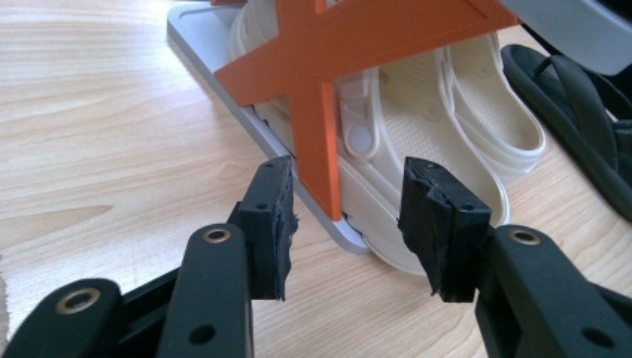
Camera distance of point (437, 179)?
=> ~9.1cm.
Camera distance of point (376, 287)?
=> ~21.3cm.
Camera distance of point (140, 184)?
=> ~19.6cm.
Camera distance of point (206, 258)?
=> ~6.6cm.
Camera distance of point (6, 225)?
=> ~16.2cm.
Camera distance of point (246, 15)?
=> ~23.7cm.
